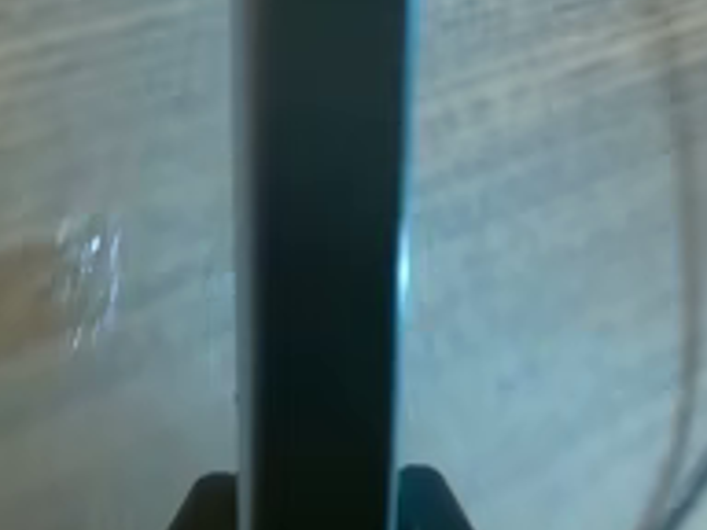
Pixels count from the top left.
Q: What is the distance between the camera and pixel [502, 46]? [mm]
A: ~205 mm
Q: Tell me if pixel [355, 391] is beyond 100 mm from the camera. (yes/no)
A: No
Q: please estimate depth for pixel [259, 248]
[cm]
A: ~6.1 cm
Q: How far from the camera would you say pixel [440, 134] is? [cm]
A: ~20.3 cm
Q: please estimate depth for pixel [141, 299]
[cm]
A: ~17.5 cm
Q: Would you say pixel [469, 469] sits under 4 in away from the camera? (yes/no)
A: No
